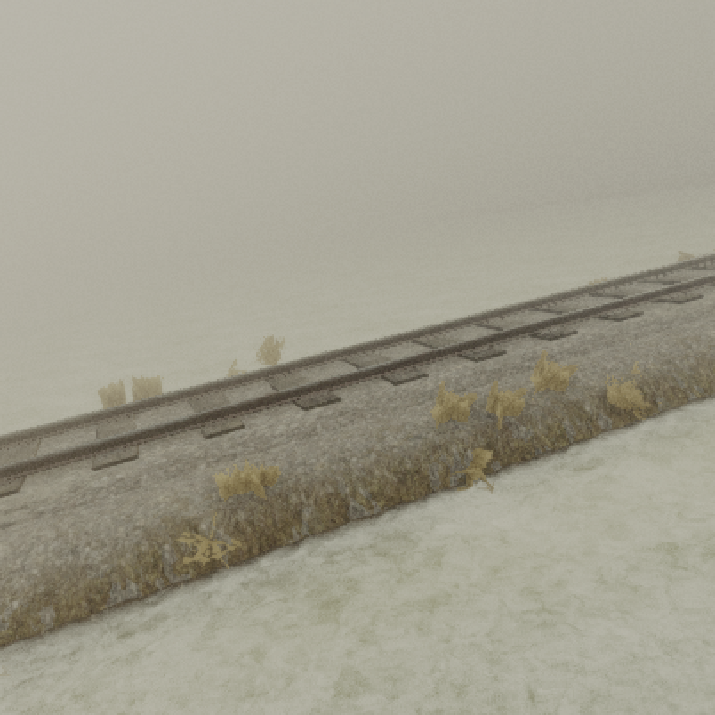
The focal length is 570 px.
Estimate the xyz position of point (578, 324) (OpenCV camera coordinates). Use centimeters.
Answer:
(378, -64, 1027)

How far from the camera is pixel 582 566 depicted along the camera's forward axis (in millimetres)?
6316

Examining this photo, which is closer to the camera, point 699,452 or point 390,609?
point 390,609

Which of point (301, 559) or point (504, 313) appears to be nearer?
point (301, 559)

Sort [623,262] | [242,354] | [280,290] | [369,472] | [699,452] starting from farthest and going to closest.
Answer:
[280,290] → [623,262] → [242,354] → [699,452] → [369,472]

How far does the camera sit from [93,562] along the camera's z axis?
5.84 meters

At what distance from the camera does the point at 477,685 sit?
509 cm

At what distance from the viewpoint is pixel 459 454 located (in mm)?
7155

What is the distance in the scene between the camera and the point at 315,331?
2017 cm

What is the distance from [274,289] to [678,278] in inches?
941

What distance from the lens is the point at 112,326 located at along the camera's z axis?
2816cm

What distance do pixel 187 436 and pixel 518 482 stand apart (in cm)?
426

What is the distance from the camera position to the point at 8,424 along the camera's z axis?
14.7 m

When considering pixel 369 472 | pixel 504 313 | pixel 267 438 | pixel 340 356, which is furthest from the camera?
pixel 504 313

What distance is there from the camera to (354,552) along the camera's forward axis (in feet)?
21.2

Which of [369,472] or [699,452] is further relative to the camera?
[699,452]

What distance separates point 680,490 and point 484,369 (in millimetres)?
2734

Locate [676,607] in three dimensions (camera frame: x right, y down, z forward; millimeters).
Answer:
(2750, 2122, 5634)

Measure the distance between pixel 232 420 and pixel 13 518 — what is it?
111 inches

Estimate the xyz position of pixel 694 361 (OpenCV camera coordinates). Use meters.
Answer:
(4.71, -0.01, 8.62)

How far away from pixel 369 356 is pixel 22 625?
632cm
